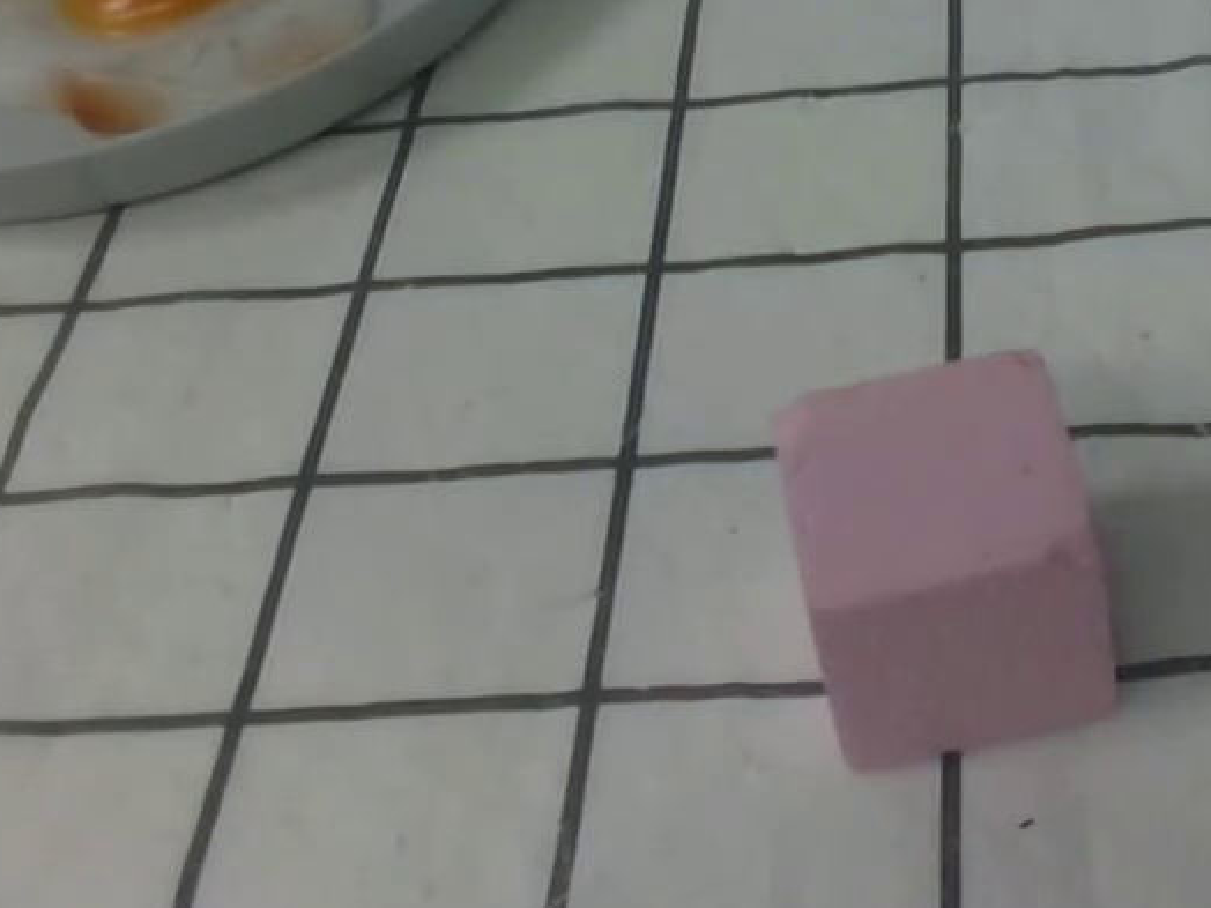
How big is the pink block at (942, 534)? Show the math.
Real span ≈ 4.7 cm
Edge pixels: (908, 375), (989, 745)
Span in pixels = sqrt((989 - 908)^2 + (745 - 375)^2) = 379 px
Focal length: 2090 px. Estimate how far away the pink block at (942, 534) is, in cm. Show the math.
Distance = focal length * real span / span in pixels = 2090 * 4.7 / 379 = 25.9 cm
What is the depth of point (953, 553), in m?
0.241
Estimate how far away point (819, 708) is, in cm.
27.1
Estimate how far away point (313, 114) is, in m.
0.357
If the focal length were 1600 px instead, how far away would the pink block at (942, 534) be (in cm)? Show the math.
Distance = focal length * real span / span in pixels = 1600 * 4.7 / 379 = 19.8 cm
